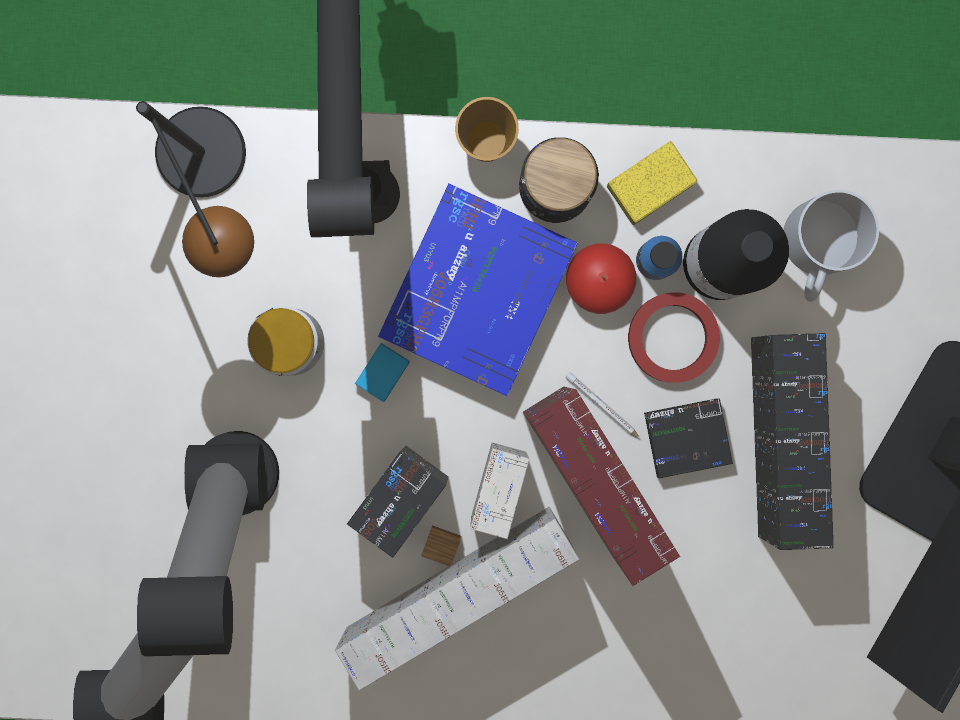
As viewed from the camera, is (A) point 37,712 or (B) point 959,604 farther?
(A) point 37,712

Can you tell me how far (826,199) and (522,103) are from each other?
3.241 ft

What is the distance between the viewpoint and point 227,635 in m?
1.826

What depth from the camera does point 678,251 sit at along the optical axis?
2169 mm

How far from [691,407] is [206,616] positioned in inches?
26.89

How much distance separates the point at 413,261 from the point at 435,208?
3.67 inches

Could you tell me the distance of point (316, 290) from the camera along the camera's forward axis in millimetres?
2250

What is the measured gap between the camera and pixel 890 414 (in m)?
2.248

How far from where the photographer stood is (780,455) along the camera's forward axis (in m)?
2.082

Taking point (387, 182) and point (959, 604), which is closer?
point (959, 604)

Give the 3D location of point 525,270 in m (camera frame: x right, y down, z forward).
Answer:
(0.052, -0.103, 2.188)

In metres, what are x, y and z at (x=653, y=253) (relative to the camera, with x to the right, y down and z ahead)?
(0.195, -0.120, 2.146)

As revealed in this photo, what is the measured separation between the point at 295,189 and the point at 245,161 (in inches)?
2.66

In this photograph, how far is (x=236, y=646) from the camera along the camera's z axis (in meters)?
2.248

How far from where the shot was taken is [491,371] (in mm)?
2188

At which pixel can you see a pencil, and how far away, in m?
[602, 404], 2.240 m

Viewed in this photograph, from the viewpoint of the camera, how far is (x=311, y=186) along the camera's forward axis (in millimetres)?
1725
